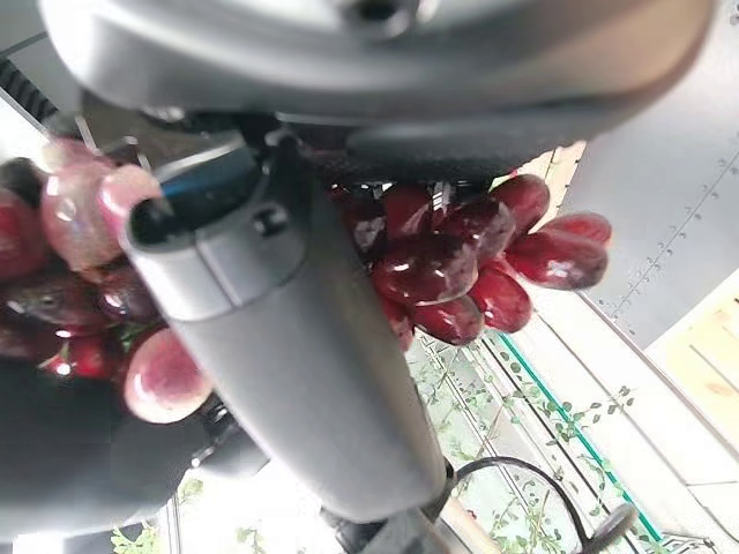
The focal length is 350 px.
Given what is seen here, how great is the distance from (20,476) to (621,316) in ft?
3.25

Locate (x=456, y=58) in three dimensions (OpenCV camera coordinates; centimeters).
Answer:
(1.1, -2.9, 4.4)

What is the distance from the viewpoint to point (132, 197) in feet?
0.28

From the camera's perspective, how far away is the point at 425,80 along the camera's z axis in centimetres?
4.6

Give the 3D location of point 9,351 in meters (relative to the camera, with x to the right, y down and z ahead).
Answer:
(-0.100, 0.018, 0.096)

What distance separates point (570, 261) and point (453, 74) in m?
0.09

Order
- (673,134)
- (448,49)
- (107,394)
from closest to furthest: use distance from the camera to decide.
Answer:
(448,49), (107,394), (673,134)

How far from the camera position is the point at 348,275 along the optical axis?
0.06 metres

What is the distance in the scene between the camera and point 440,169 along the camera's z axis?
0.08m

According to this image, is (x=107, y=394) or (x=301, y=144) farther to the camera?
(x=107, y=394)

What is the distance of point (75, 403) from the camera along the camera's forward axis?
0.279ft

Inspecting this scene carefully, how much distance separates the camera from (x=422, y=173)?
86mm

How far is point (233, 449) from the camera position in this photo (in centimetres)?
13.2

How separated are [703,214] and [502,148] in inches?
26.28

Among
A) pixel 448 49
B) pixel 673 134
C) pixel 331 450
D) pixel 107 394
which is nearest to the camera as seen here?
pixel 448 49

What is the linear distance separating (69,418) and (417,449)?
83mm

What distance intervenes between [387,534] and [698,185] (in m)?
0.65

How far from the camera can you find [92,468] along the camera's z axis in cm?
8.3

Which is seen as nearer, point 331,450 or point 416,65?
point 416,65

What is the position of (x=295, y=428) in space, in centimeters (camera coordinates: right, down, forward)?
(-1.3, 2.5, 6.2)

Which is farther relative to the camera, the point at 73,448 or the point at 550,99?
the point at 73,448

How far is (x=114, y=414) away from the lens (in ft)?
0.31

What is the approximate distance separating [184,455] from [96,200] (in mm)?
82
